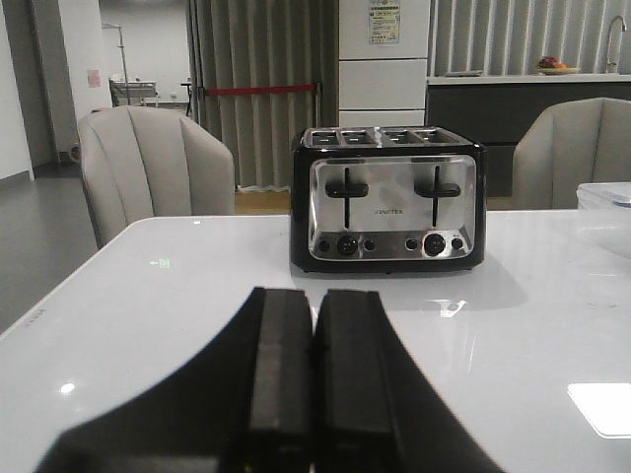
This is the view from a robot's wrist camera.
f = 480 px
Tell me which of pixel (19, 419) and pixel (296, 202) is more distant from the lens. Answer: pixel (296, 202)
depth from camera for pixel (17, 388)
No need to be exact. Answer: 44 centimetres
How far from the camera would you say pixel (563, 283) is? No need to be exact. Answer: 62 centimetres
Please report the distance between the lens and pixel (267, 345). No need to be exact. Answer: 9 centimetres
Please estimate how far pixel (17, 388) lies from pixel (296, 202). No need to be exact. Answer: 35 centimetres
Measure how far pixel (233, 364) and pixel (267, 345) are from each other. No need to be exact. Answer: 1 centimetre
